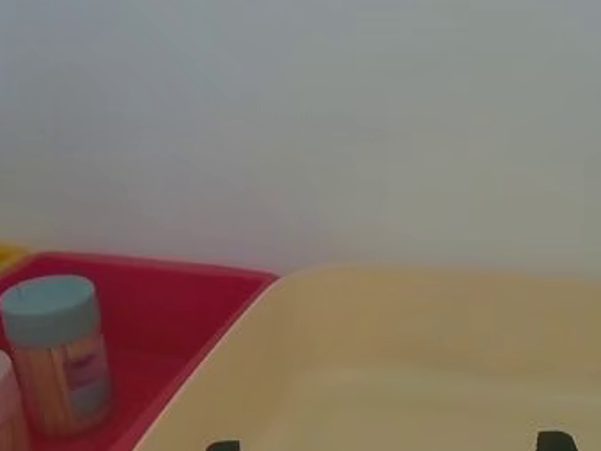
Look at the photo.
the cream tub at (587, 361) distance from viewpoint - 39.8 cm
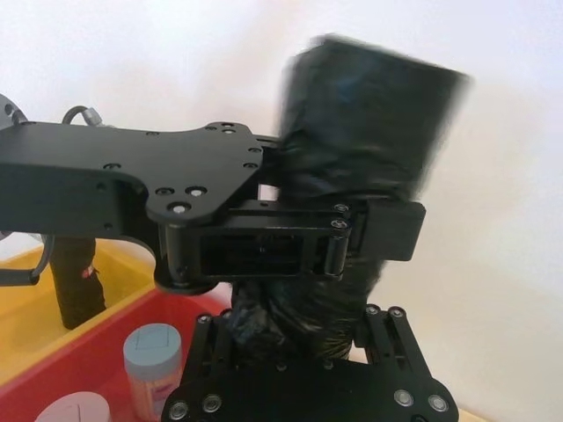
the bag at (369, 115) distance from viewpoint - 10.2 cm
